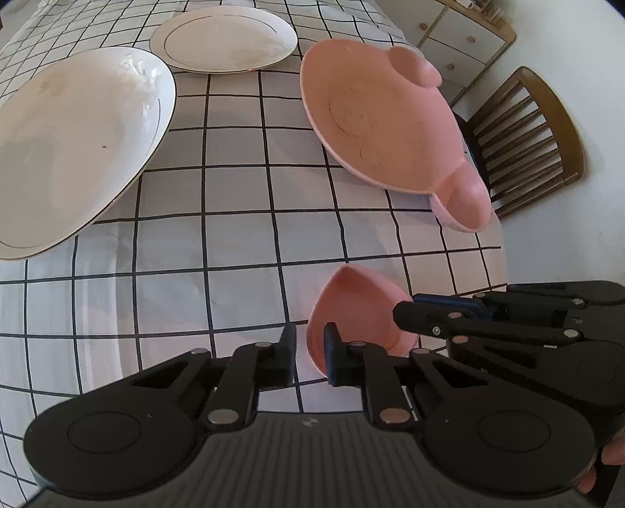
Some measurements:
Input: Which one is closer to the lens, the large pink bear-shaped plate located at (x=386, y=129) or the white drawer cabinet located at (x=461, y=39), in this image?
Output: large pink bear-shaped plate
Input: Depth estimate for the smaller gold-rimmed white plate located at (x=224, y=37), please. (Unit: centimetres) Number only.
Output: 24
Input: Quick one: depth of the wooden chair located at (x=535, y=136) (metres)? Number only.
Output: 0.63
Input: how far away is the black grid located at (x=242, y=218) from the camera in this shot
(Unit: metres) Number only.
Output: 0.19
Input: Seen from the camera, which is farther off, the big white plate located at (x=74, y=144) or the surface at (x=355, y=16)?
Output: surface at (x=355, y=16)
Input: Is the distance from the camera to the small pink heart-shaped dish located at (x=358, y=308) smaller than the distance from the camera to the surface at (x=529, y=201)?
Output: yes
